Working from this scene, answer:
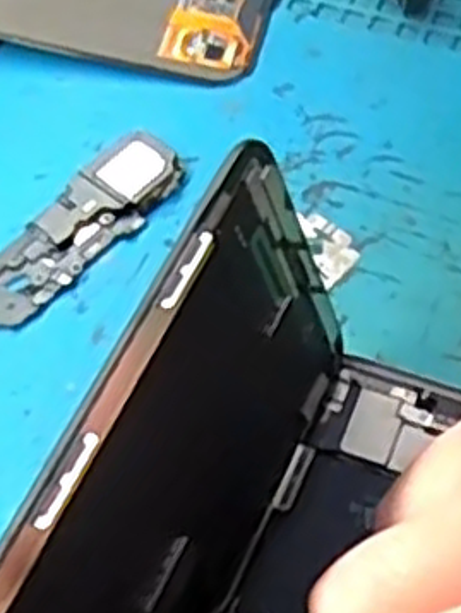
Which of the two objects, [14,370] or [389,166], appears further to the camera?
[389,166]

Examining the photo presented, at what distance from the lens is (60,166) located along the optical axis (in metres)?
0.277

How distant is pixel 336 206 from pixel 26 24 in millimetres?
99

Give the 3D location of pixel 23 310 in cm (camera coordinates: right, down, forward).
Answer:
(-4.8, 0.1, 25.2)

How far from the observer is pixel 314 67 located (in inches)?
11.45

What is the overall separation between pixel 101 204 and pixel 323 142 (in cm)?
5.9

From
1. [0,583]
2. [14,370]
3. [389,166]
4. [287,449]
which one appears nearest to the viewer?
[0,583]

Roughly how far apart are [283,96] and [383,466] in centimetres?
11.2

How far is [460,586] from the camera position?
159mm

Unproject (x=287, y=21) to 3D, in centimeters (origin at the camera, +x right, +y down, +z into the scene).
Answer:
(1.6, -7.9, 30.1)

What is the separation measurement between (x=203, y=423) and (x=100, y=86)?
0.110 meters

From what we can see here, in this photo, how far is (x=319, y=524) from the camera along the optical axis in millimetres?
214

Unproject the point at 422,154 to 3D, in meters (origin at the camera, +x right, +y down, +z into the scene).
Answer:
(0.049, -0.039, 0.273)

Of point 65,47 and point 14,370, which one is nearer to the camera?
point 14,370

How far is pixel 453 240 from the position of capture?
25.7cm

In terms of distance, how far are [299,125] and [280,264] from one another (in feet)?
0.284

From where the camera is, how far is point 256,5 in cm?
30.0

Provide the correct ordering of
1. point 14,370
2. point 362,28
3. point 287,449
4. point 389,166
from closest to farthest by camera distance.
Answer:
point 287,449 → point 14,370 → point 389,166 → point 362,28

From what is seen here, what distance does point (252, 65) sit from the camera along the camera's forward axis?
0.291 metres

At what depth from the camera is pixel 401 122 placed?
10.94 inches

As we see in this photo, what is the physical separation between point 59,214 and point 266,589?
10.9 centimetres

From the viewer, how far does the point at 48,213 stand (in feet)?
0.873

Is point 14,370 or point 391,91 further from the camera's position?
point 391,91
